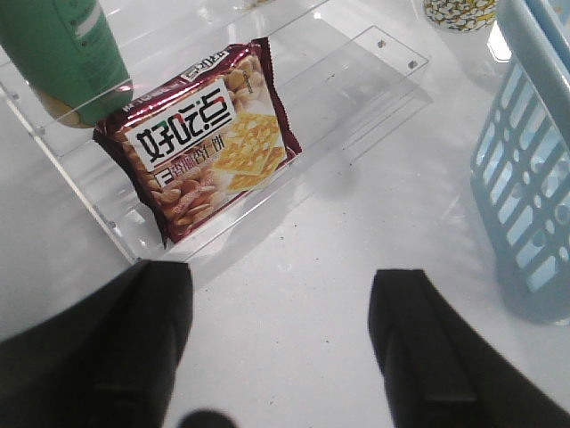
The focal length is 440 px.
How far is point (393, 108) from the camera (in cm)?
46.2
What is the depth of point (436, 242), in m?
0.380
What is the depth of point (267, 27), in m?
0.537
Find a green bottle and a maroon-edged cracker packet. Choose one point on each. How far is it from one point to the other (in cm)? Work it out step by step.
Green bottle: pixel (63, 53), depth ≈ 27.1 cm
Maroon-edged cracker packet: pixel (200, 137), depth ≈ 32.6 cm
Gap across the image ≈ 8.6 cm
Depth gap = 32.6 − 27.1 = 5.5 cm
Total distance = √(gap across the image² + depth gap²) = √(8.6² + 5.5²) = 10.2 cm
